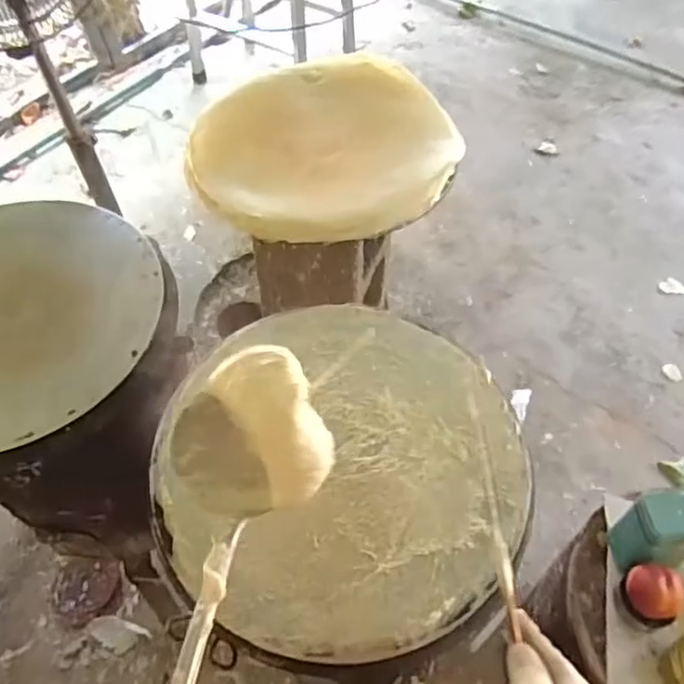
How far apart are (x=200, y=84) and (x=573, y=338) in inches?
70.96

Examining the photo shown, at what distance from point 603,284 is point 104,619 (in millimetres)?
1561

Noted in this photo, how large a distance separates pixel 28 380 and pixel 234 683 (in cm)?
84.5

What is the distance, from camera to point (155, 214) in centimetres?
212.9

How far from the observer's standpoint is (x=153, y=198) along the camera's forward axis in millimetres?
2250

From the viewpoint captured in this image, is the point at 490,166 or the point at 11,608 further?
the point at 490,166

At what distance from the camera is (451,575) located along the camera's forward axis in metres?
0.61

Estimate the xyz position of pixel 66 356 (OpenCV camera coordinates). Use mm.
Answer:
(-333, 17, 763)

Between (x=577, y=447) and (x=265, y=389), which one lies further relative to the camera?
(x=577, y=447)

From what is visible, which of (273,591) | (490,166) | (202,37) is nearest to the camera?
(273,591)

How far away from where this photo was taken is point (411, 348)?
747mm

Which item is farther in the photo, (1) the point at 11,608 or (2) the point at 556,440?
(2) the point at 556,440

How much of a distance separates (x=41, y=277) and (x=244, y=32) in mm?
2143

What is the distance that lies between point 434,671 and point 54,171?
6.750ft

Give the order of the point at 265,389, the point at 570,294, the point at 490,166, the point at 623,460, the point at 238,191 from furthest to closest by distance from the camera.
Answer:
1. the point at 490,166
2. the point at 570,294
3. the point at 623,460
4. the point at 238,191
5. the point at 265,389

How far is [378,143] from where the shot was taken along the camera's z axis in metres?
0.97

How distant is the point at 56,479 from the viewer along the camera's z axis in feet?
2.99

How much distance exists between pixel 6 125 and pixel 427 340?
7.878ft

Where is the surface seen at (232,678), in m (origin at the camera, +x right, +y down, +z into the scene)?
(-0.222, 0.685, 1.281)

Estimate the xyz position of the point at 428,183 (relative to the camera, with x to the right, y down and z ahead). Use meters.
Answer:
(0.114, -0.207, 0.826)

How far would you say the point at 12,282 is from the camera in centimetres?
79.8

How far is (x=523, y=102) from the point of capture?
7.673ft

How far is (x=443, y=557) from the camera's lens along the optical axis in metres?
0.61
